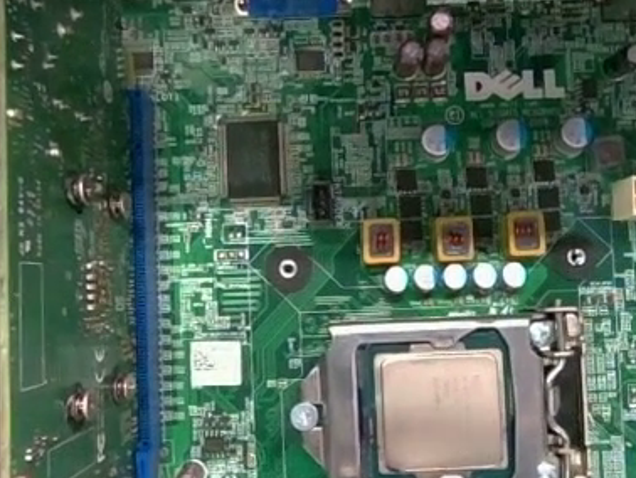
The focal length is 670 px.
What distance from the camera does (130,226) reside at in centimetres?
16.1

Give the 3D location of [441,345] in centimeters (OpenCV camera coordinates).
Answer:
(3.1, 2.7, 16.6)

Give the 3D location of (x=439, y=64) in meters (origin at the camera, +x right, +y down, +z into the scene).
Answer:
(0.031, -0.044, 0.170)

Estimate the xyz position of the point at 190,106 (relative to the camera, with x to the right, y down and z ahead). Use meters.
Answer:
(-0.034, -0.035, 0.178)

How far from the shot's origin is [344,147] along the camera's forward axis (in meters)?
0.176

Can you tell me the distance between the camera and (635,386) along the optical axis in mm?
168

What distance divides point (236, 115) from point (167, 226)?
0.034 meters

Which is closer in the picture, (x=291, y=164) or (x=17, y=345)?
(x=17, y=345)

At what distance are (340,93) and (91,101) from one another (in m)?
0.065

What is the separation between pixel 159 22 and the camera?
7.12 inches

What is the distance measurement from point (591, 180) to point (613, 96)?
0.024m

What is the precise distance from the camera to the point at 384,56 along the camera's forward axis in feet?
0.584

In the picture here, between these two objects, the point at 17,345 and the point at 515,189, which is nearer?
the point at 17,345

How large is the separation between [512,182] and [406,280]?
0.129 ft

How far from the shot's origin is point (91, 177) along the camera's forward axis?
0.137 meters

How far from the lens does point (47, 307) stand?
0.380ft

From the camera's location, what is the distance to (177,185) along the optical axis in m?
0.177

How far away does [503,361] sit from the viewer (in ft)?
0.545

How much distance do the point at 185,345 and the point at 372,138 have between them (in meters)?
0.073
